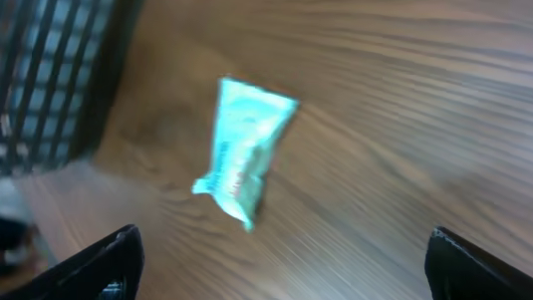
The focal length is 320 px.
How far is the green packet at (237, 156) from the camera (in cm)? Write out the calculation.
Real span: about 12.2 cm
Endpoints: (220, 207), (260, 88)
Apparent span = sqrt((260 - 220)^2 + (207 - 88)^2) = 126 px
Depth = focal length * real span / apparent span = 320 * 12.2 / 126 = 31.0 cm
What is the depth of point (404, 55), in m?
0.257
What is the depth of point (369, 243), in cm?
26.2
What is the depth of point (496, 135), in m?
0.221
